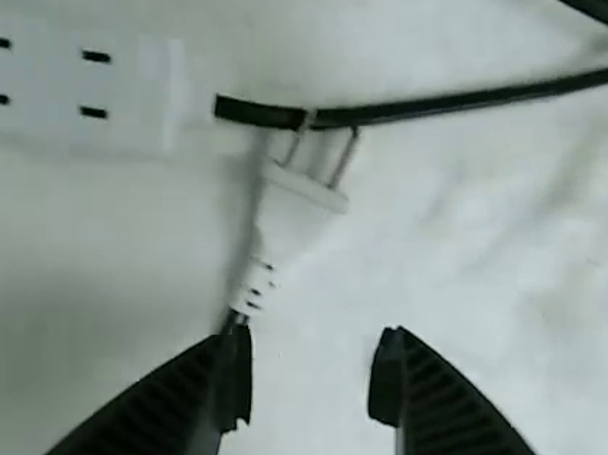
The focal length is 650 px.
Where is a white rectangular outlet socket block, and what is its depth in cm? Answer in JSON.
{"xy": [44, 83], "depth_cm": 16.3}
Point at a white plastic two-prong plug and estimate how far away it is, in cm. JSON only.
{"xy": [302, 199], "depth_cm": 16.8}
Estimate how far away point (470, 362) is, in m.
0.175
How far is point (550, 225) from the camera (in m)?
0.170
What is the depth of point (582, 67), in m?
0.164
